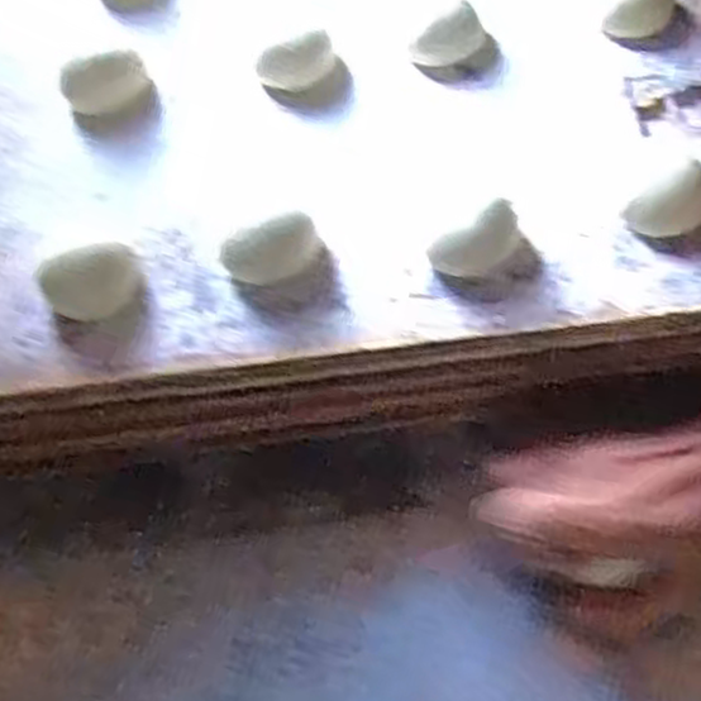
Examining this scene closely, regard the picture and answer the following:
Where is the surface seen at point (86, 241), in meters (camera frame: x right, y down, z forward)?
(-0.128, -0.054, 0.486)

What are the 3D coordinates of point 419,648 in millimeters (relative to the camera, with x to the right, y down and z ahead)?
(31, 132, 446)

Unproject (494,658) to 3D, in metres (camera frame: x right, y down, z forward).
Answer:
(0.064, 0.135, 0.439)

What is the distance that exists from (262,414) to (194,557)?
7.5 centimetres

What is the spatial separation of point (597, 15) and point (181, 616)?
369 mm

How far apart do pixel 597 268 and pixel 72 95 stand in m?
0.289

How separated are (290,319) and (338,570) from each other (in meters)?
0.119

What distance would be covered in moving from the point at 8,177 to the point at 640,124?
323mm

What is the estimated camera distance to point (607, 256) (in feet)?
1.449

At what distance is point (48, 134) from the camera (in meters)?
0.523

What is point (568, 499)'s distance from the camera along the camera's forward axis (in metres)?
0.409

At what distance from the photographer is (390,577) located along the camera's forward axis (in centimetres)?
46.0

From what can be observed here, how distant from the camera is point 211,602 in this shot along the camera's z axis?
18.50 inches

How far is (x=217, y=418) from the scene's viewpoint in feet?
1.578

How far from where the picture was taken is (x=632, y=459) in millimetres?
423

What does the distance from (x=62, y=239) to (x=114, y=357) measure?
7.6 cm

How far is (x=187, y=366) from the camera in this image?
0.445 metres

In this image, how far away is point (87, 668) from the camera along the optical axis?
0.474m

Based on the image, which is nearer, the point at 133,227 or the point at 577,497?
the point at 577,497

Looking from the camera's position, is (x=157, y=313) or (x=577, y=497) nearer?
(x=577, y=497)
